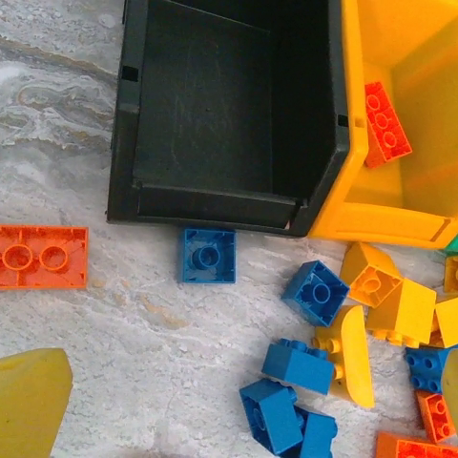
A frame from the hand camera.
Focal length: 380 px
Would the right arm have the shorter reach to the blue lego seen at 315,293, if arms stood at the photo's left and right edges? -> Yes
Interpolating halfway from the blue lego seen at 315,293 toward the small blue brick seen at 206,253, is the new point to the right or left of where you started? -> Left
